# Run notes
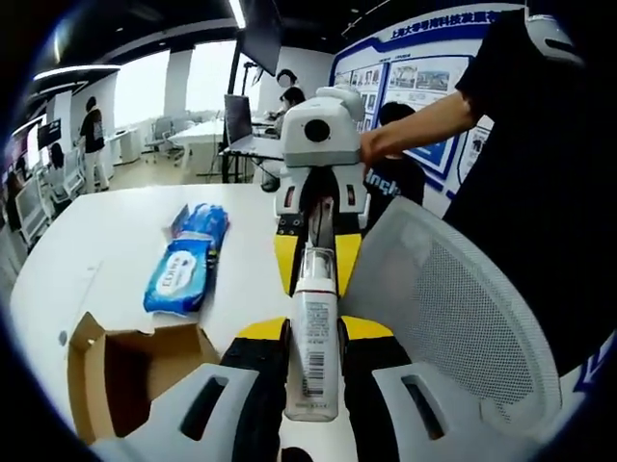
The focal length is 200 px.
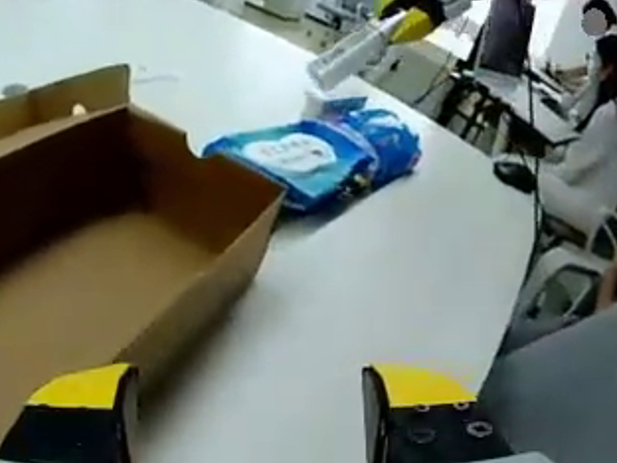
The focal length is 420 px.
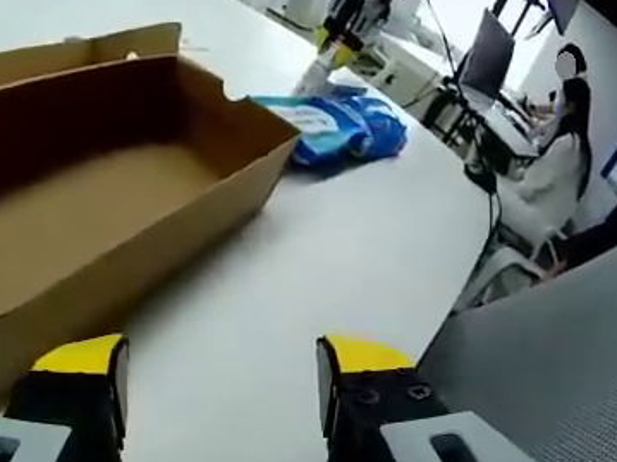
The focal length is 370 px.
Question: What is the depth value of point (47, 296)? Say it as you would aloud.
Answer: twelve centimetres

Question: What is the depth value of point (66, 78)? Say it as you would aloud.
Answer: twenty-one centimetres

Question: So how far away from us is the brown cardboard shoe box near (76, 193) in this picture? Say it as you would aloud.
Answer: twenty-five centimetres

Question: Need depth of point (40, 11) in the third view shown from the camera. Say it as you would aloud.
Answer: forty-two centimetres

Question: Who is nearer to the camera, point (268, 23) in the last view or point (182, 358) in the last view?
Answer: point (182, 358) in the last view

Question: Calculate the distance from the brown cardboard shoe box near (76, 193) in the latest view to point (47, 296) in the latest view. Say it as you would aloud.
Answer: sixteen centimetres

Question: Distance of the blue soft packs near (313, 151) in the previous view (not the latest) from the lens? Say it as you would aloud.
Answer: forty-five centimetres

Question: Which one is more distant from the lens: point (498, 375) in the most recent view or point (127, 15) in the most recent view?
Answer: point (127, 15) in the most recent view

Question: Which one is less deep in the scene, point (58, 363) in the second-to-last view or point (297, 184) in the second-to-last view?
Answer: point (58, 363) in the second-to-last view

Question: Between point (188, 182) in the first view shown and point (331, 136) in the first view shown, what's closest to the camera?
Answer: point (331, 136) in the first view shown

